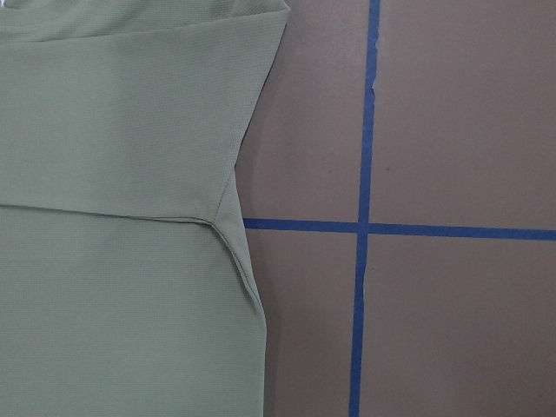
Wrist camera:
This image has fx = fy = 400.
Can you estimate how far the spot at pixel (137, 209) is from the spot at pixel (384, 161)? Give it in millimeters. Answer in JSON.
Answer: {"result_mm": 237}
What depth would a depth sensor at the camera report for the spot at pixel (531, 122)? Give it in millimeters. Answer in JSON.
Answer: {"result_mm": 378}
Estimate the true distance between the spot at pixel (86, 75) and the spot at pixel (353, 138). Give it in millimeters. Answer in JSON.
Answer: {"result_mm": 260}
